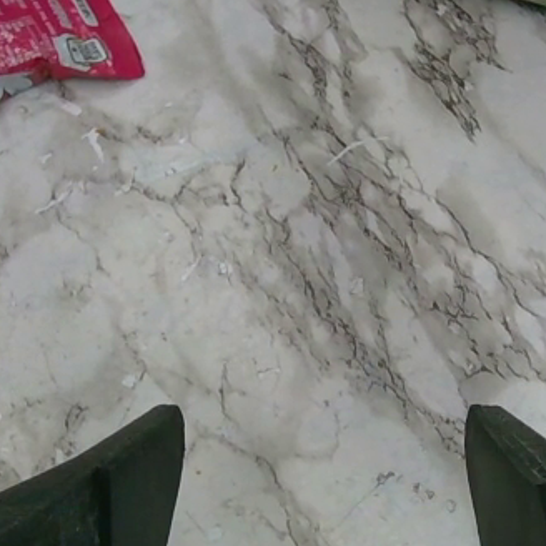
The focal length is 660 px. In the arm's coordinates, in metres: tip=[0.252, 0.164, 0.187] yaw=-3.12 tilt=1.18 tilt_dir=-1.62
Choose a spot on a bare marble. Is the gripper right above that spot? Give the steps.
Bare marble: at (382, 200)
Where the gripper would land: (271, 479)
Offset right in the picture: about 0.055 m
Offset up in the picture: about 0.151 m
Picture right, in the arm's axes = (cos(yaw), sin(yaw)) = (cos(-3.12), sin(-3.12)) = (-1.000, -0.022)
Picture up, in the arm's axes = (-sin(yaw), cos(yaw)) = (0.022, -1.000)
Move = offset right * picture right + offset up * picture up = 0.055 * (-1.000, -0.022) + 0.151 * (0.022, -1.000) = (-0.052, -0.152) m
Goal = tip + move = (0.252, 0.164) + (-0.052, -0.152) = (0.200, 0.012) m
Length of the move = sqrt((-0.052)^2 + (-0.152)^2) = 0.161 m
Lined up (within 0.02 m)? 0.161 >= 0.02, so no
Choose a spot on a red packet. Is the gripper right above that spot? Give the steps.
Red packet: at (35, 20)
Where the gripper would land: (271, 479)
Offset right in the picture: about -0.130 m
Offset up in the picture: about 0.227 m
Picture right, in the arm's axes = (cos(yaw), sin(yaw)) = (cos(-3.12), sin(-3.12)) = (-1.000, -0.022)
Picture up, in the arm's axes = (-sin(yaw), cos(yaw)) = (0.022, -1.000)
Move = offset right * picture right + offset up * picture up = -0.130 * (-1.000, -0.022) + 0.227 * (0.022, -1.000) = (0.135, -0.224) m
Goal = tip + move = (0.252, 0.164) + (0.135, -0.224) = (0.387, -0.060) m
Length of the move = sqrt(0.135^2 + (-0.224)^2) = 0.262 m
Lined up (within 0.02 m)? 0.262 >= 0.02, so no
